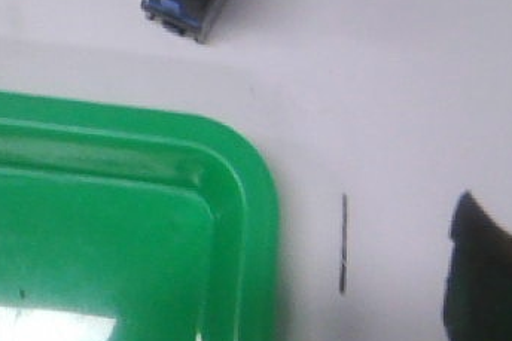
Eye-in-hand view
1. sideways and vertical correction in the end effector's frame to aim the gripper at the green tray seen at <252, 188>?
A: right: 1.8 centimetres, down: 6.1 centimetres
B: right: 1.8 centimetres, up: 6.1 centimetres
A
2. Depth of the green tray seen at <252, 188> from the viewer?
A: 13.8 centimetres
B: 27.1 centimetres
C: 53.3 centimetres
B
